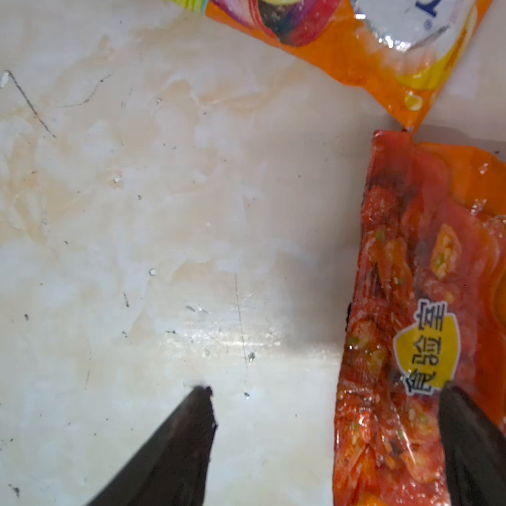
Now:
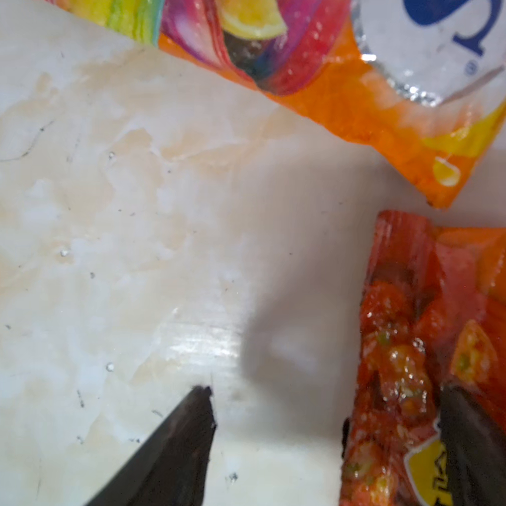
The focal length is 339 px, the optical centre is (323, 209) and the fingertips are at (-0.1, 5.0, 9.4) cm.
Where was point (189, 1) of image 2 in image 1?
out of view
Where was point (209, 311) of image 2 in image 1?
[235, 223]
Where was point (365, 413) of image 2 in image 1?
[366, 297]
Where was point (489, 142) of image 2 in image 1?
[443, 81]
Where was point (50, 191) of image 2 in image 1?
[107, 130]
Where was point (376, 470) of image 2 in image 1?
[372, 346]
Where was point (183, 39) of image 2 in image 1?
[227, 5]
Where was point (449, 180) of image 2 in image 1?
[415, 106]
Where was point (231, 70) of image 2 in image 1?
[261, 29]
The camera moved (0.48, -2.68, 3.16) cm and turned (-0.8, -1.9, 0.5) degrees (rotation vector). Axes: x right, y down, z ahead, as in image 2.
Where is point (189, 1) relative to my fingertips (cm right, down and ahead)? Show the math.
Same point in image 1: out of view, so can't triangulate
Estimated depth ≈ 7.7 cm
Right of the camera ≈ -3.0 cm
Down from the camera ≈ -4.4 cm
From the fingertips = (right, down, depth) − fingertips = (-3.0, -4.4, 7.7) − (-0.1, 5.0, 9.4) = (-2.9, -9.4, -1.7) cm
Between the fingers? no
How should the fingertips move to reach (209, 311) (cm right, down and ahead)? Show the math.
Same point in image 1: (235, 223)
Lens distortion: small
Without the rotation = (235, 223) rotated by (0.8, 1.9, -0.5) degrees = (247, 219)
Shift in y = 219 − 311 = -92 px
Pixels from centre = 219 − 209 = 10 px
Depth = (focal length × move down − pixels from centre × move ahead) / shift = (339 × (-2.68) − 10 × 3.16) / (-92) = (-908.52 − 31.6) / (-92) = -940.12 / (-92) = 10.2 cm
Right of the camera ≈ -3.4 cm
Down from the camera ≈ 2.9 cm
From the fingertips = (right, down, depth) − fingertips = (-3.4, 2.9, 10.2) − (-0.1, 5.0, 9.4) = (-3.3, -2.1, 0.8) cm
Between the fingers? no
